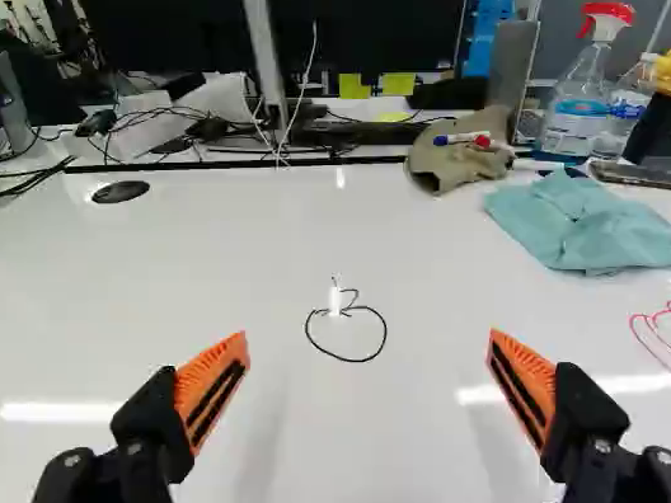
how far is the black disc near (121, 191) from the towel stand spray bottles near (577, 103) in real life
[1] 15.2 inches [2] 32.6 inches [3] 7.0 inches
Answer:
2
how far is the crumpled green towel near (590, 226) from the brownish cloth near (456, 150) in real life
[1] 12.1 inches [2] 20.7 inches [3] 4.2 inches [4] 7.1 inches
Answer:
1
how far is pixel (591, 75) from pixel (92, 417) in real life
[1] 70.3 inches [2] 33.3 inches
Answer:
2
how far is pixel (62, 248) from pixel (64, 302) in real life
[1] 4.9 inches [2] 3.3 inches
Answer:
1
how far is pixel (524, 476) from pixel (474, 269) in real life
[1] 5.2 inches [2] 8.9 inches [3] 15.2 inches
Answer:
2
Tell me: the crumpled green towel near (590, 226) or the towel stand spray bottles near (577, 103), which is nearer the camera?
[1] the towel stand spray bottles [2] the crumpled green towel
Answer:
2
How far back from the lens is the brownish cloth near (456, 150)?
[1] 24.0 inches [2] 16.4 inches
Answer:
1
